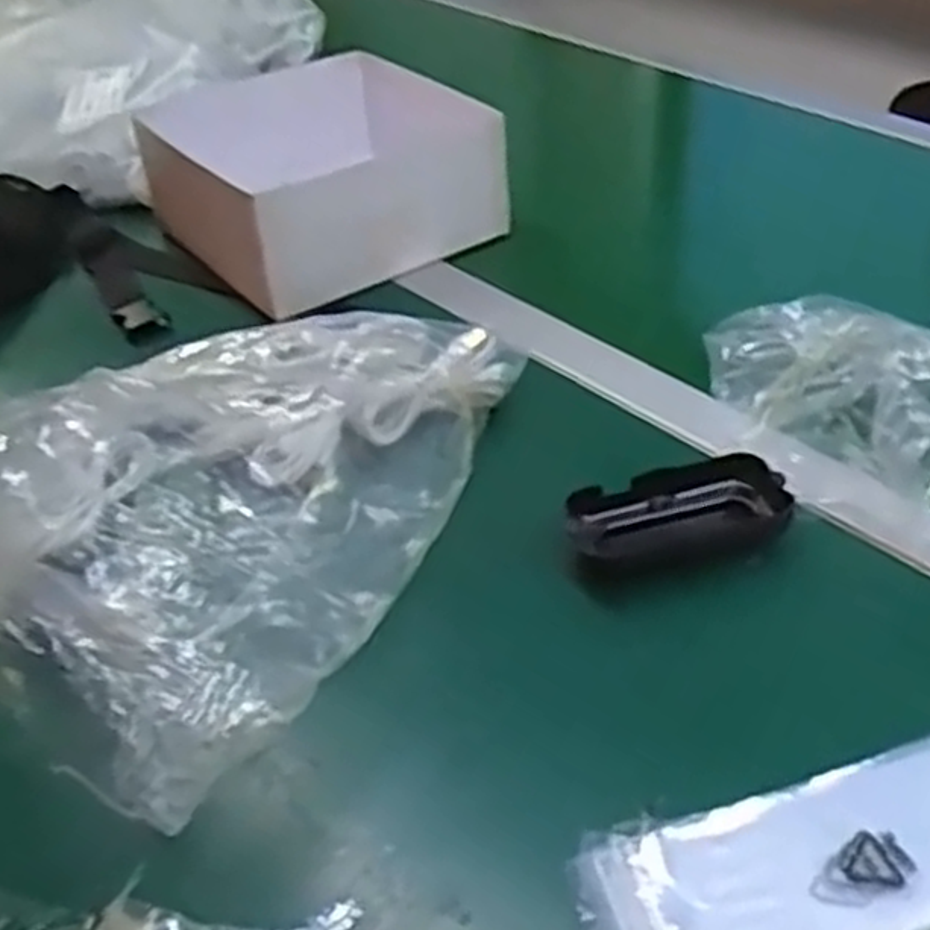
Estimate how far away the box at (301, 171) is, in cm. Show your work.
Endpoints: (155, 213), (506, 136)
Actual size ≈ 26.5 cm
Apparent size = √((506 − 155)² + (213 − 136)²) = 359 px
Focal length ≈ 1120 px
Distance = focal length × actual size / apparent size = 1120 × 26.5 / 359 = 82.7 cm
